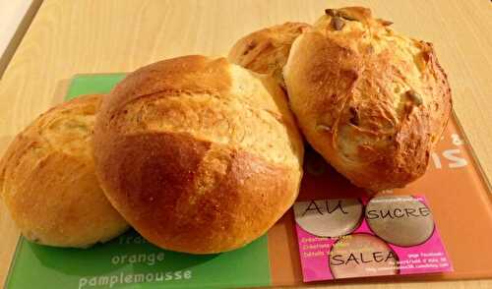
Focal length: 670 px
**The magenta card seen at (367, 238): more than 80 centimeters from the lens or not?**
No

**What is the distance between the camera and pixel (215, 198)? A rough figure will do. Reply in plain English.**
About 36 centimeters.

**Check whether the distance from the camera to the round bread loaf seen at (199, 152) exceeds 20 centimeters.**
Yes

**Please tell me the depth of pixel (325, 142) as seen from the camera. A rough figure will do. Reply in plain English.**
Depth: 39 centimeters.

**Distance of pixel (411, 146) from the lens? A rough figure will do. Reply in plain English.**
Somewhere near 38 centimeters.

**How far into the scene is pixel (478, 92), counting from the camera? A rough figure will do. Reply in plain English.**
Around 52 centimeters.

